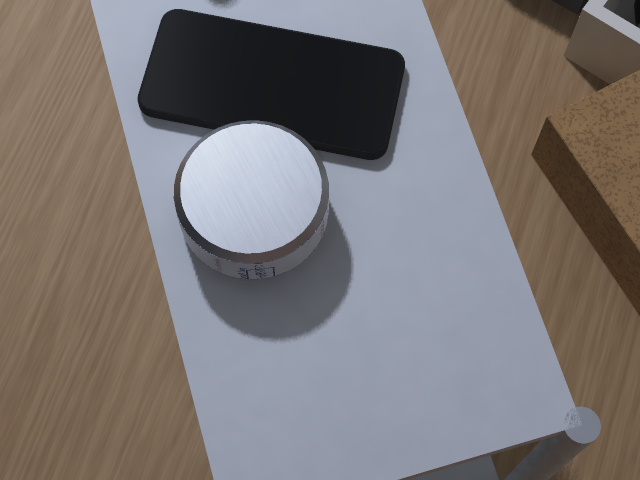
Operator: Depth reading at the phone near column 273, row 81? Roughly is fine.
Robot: 68 centimeters.
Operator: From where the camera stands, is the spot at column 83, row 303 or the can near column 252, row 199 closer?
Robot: The can near column 252, row 199.
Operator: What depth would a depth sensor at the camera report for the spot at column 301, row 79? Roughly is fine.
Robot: 68 centimeters.
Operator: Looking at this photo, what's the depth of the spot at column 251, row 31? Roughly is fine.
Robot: 69 centimeters.
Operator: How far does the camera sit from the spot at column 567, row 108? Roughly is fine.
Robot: 91 centimeters.
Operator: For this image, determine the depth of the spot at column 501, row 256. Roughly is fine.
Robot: 65 centimeters.
